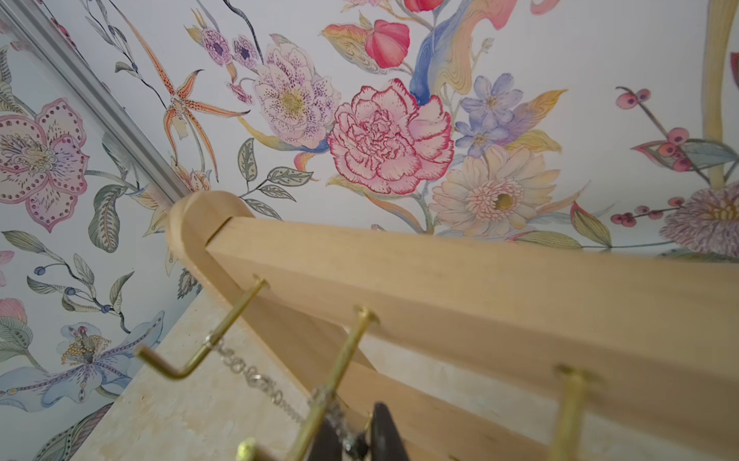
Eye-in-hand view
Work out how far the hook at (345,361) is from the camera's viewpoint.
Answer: Roughly 7.8 cm.
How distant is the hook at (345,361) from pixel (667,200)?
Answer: Roughly 35.5 cm.
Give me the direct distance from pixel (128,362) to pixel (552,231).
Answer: Roughly 67.6 cm.
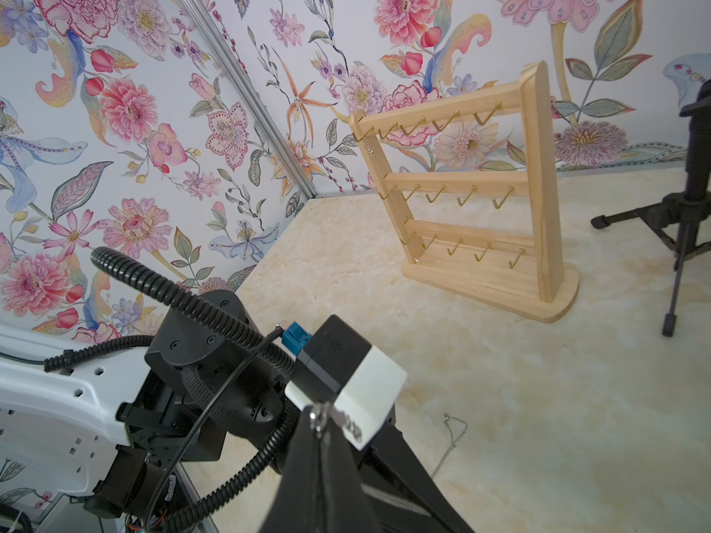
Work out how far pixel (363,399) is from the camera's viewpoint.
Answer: Roughly 12.4 cm.
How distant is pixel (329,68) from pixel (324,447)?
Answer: Roughly 75.3 cm.
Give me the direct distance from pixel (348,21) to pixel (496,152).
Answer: Roughly 37.9 cm.
